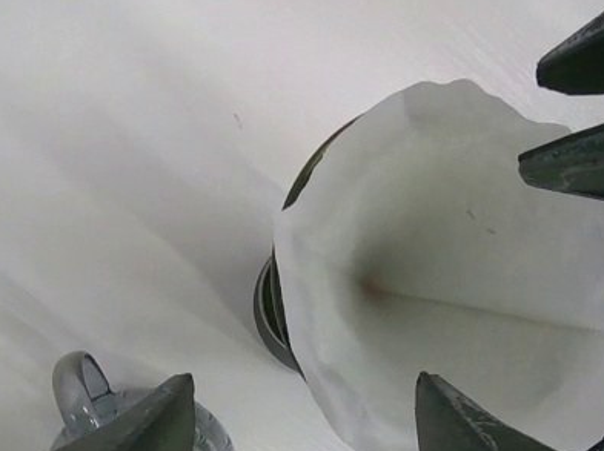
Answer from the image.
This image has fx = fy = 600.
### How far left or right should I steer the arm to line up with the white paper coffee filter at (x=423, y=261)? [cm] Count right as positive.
4.3

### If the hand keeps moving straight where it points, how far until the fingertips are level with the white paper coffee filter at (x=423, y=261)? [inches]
2.9

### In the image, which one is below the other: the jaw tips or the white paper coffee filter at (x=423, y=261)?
the jaw tips

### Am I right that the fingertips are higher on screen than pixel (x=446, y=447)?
yes

